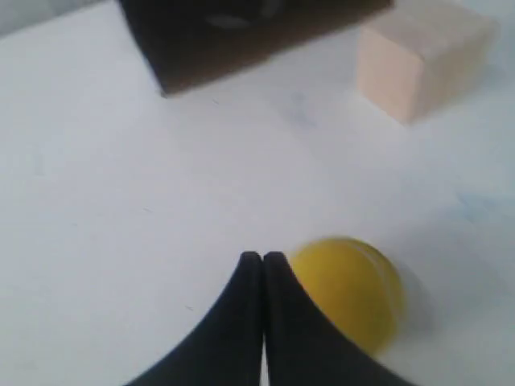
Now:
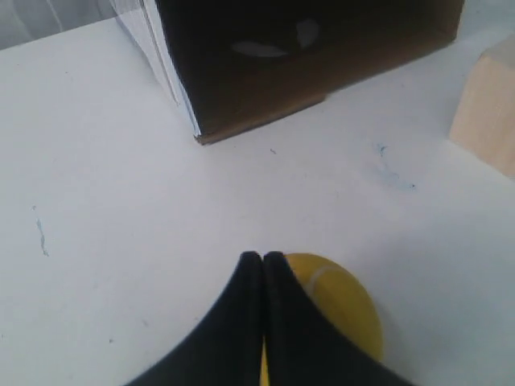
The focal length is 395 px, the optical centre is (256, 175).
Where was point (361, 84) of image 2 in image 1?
[306, 46]
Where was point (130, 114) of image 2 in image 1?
[117, 76]
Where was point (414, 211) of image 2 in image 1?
[317, 148]
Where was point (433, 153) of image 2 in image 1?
[346, 103]
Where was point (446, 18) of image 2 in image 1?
out of view
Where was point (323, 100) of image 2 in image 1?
[271, 61]
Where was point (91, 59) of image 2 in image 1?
[92, 29]
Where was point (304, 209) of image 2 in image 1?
[234, 148]
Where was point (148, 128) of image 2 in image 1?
[129, 87]
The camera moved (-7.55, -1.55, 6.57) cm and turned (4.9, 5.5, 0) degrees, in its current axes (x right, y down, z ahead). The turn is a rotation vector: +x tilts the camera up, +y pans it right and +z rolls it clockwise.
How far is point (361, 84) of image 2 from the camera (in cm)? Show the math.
Match in image 1: (306, 46)
Lens distortion: small
Corrected for the turn = (306, 46) rotated by (-4.9, -5.5, 0) degrees = (267, 83)
Shift in x = 267 - 361 = -94 px
Pixels from centre = 267 - 256 = 11 px
Depth = (focal length * move right - pixels from centre * move ahead) / shift = (395 * (-7.55) - 11 * 6.57) / (-94) = (-2982.25 - 72.27) / (-94) = -3054.52 / (-94) = 32.5 cm
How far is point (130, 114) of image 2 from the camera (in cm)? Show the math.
Match in image 1: (117, 76)
Lens distortion: small
Corrected for the turn = (117, 76) rotated by (-4.9, -5.5, 0) degrees = (76, 108)
Shift in x = 76 - 130 = -54 px
Pixels from centre = 76 - 256 = -180 px
Depth = (focal length * move right - pixels from centre * move ahead) / shift = (395 * (-7.55) - (-180) * 6.57) / (-54) = (-2982.25 - (-1182.6)) / (-54) = -1799.65 / (-54) = 33.3 cm
